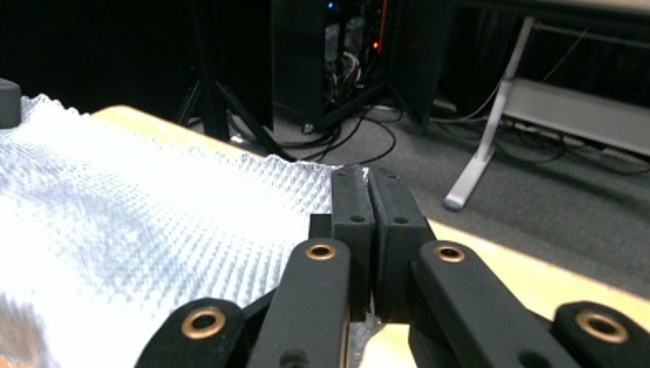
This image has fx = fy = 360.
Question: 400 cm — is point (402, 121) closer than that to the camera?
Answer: yes

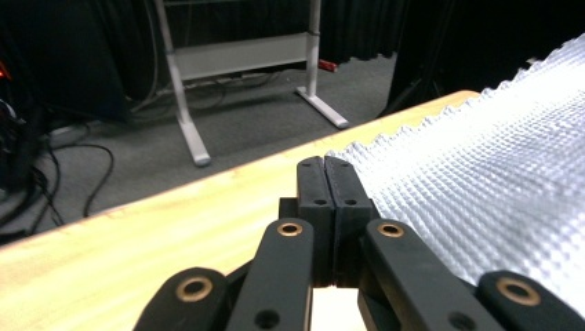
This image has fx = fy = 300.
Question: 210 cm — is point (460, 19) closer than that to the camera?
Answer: yes

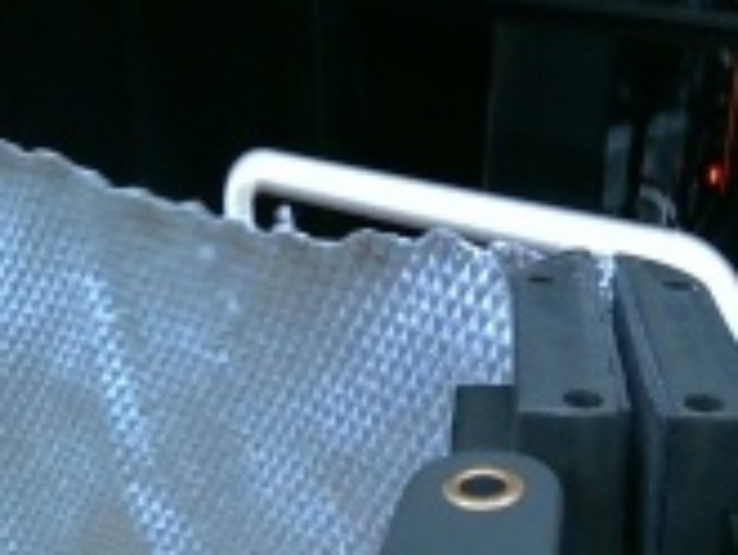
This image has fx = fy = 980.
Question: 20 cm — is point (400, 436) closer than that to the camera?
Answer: yes

